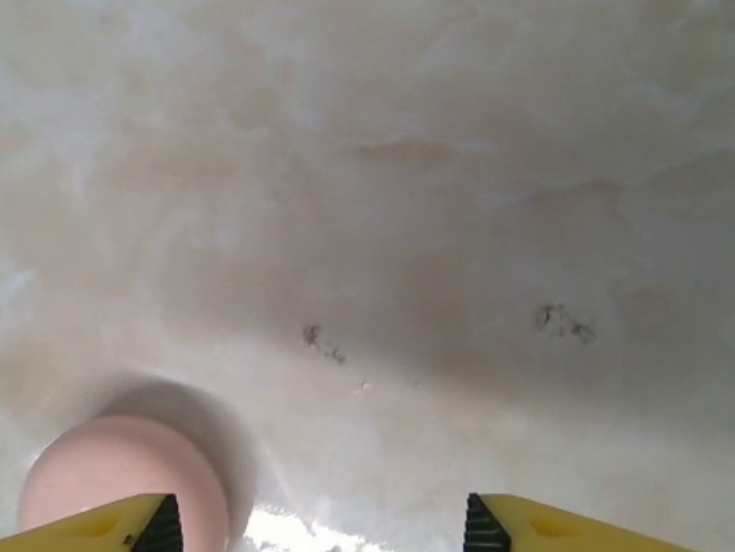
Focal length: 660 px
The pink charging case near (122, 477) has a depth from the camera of 5.7in.
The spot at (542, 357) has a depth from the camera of 5.8in.
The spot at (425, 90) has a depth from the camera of 5.7in.
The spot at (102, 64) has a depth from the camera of 6.0in.
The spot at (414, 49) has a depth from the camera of 5.7in.
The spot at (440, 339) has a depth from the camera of 5.8in.
